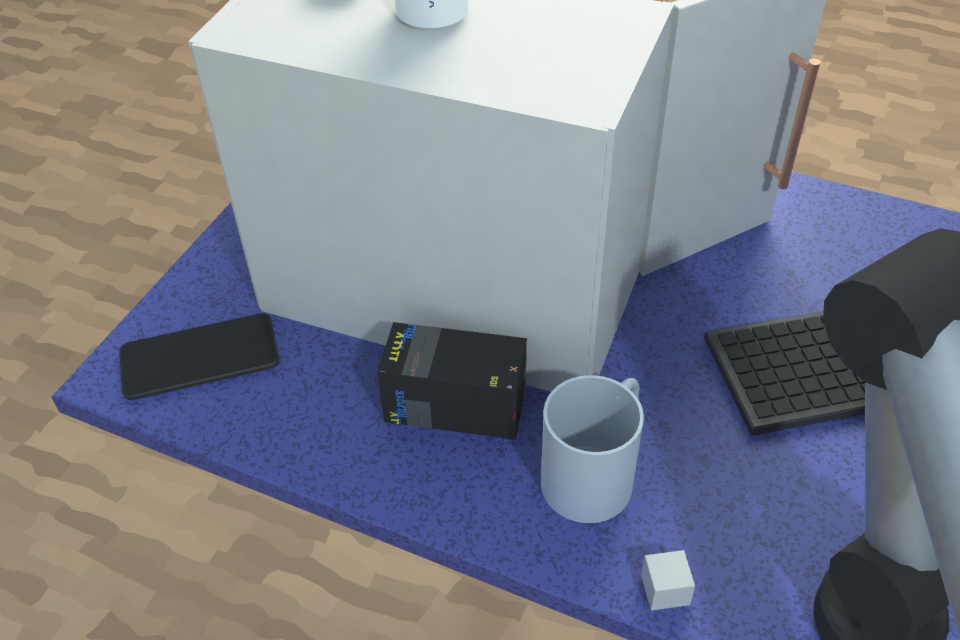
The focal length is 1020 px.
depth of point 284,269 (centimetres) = 104.9
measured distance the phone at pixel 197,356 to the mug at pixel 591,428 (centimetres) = 41.9
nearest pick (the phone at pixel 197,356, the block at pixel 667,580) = block
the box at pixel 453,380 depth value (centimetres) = 94.4
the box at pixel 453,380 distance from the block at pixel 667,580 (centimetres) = 26.0
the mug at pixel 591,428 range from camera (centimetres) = 96.0
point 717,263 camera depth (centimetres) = 115.2
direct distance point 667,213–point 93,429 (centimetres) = 141.2
